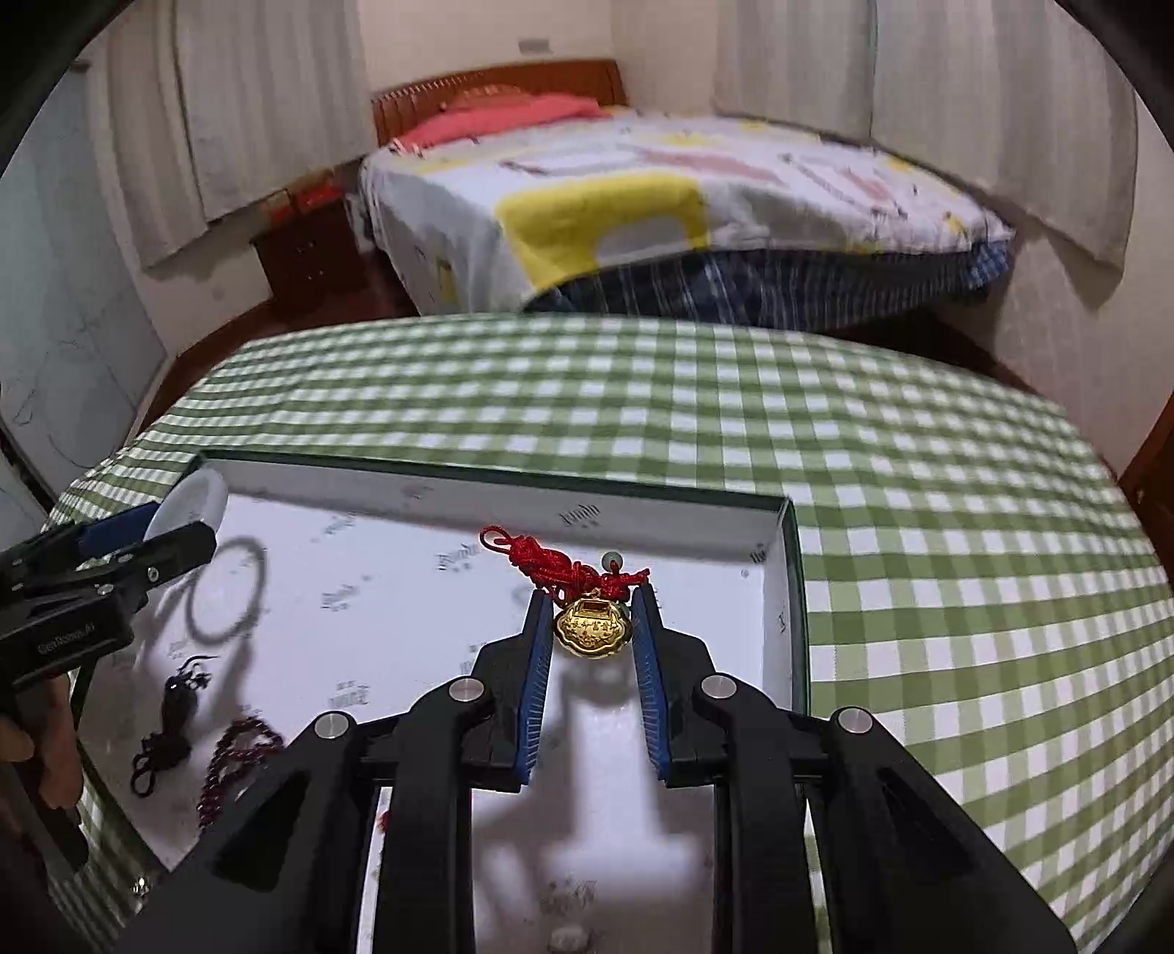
the gold brooch at (593, 627) est. width:
0.7 inches
the gold brooch at (593, 627) depth (from camera):
4.7 inches
